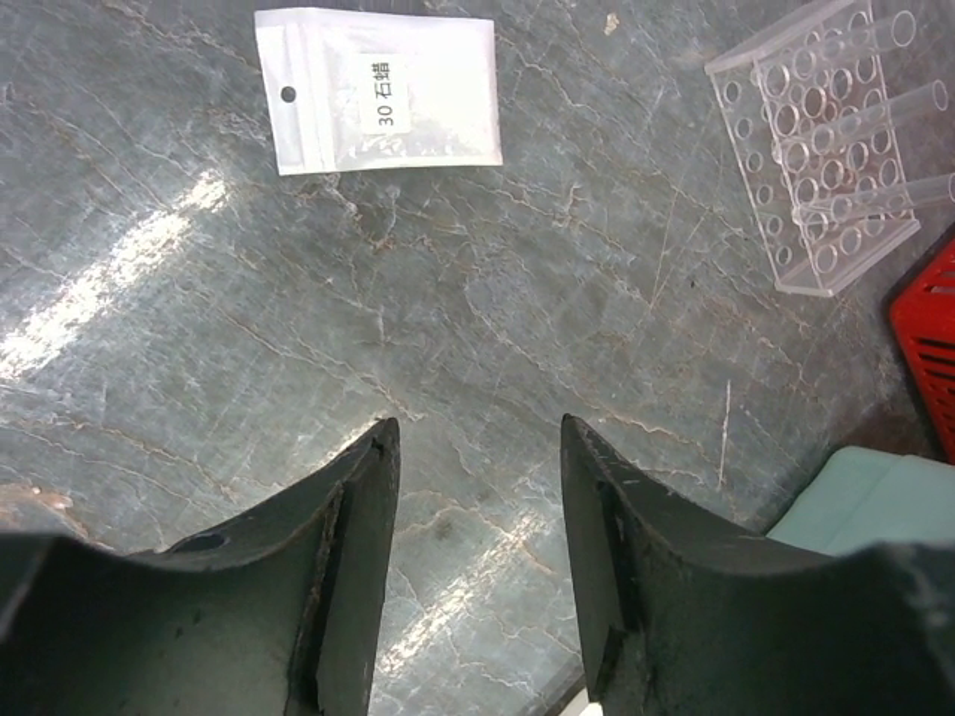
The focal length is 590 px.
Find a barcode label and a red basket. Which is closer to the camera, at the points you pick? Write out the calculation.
Barcode label: at (382, 73), depth ≈ 23.0 cm
Red basket: at (922, 312), depth ≈ 34.7 cm
Depths: 23.0 < 34.7
Answer: barcode label
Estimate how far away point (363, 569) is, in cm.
10.2
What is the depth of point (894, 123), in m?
0.347
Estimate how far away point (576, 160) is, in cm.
27.6
